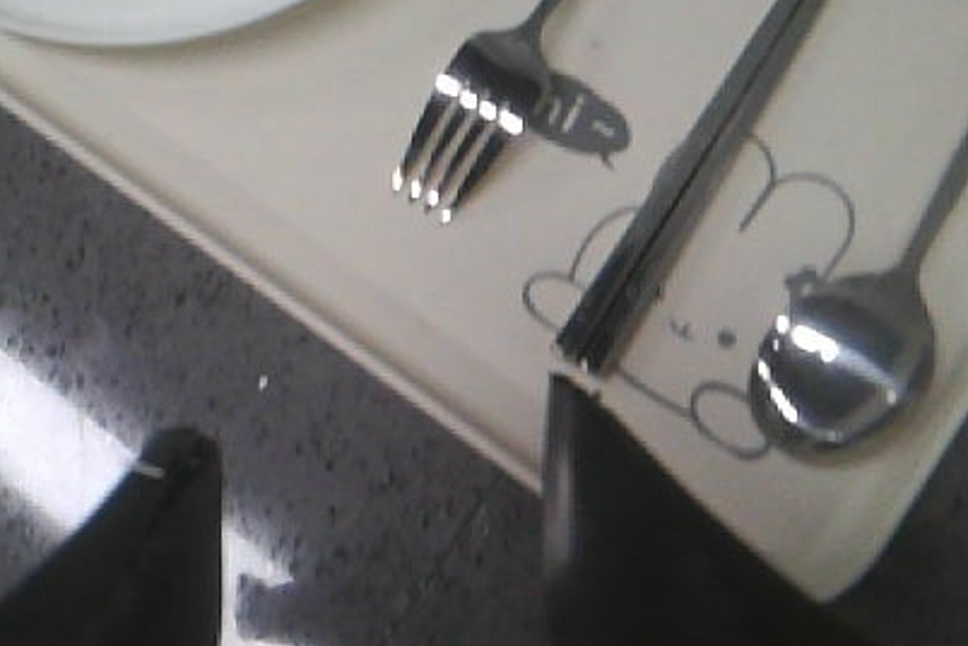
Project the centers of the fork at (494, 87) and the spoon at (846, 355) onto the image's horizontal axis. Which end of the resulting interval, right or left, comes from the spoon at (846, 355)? right
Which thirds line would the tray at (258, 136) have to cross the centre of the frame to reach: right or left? right
